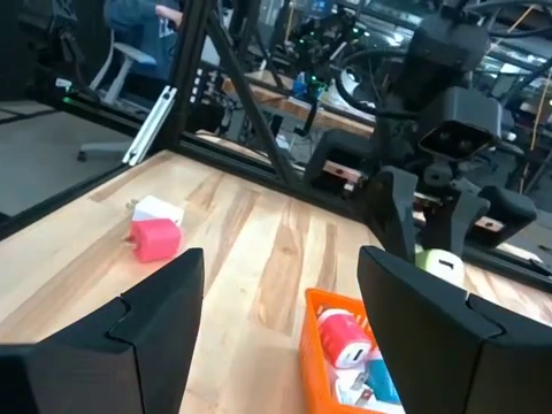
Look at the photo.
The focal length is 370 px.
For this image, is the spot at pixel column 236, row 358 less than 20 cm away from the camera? no
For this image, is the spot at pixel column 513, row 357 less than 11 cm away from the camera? yes
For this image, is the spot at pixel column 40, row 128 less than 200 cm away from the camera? no
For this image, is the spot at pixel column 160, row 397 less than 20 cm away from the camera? yes
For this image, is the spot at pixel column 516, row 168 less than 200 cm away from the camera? no
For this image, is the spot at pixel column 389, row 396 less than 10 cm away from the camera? no
